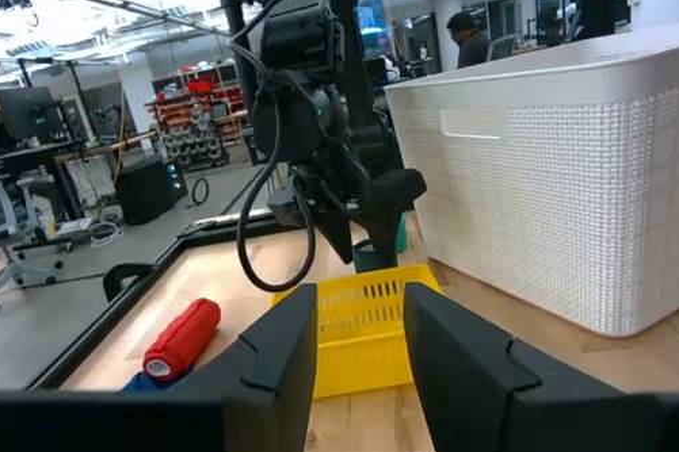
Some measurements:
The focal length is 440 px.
<question>pointing at the white perforated bin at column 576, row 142: required horizontal and vertical move
Report lengths in millimeters.</question>
<answer>159 millimetres right, 6 millimetres up</answer>
<question>How far above or below the gripper's pointing line does the basket at column 359, row 301 sit in the in-hand camera, in millimeters?</question>
<answer>163 millimetres down</answer>
<question>Work out how far the white perforated bin is from the camera's viewpoint. Report lengths in millimeters.</question>
<answer>292 millimetres</answer>
<question>Find the depth of the basket at column 359, row 301. Report lengths in millimeters.</question>
<answer>428 millimetres</answer>
